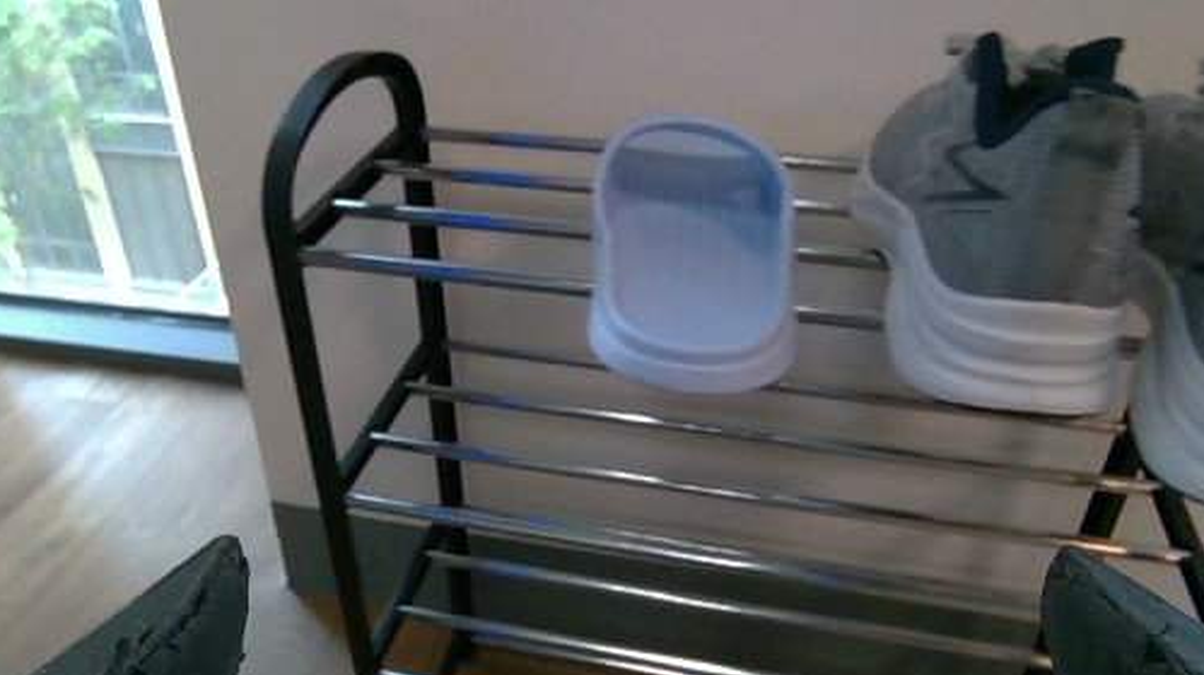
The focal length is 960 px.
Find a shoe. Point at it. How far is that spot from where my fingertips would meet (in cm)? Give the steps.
Where the fingertips would meet: pixel (642, 571), depth ≈ 10.0 cm
Shoe: pixel (997, 186), depth ≈ 32.9 cm
Forward = object depth - fingertip depth = 32.9 - 10.0 = 22.9 cm
Right of the fingertips ≈ 14.0 cm
Down from the fingertips ≈ -8.1 cm
Total distance = √(forward² + right² + down²) = √(22.9² + 14.0² + (-8.1)²) = 28.0 cm
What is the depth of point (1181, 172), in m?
0.311
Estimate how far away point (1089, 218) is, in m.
0.313
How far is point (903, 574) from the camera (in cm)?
74.8
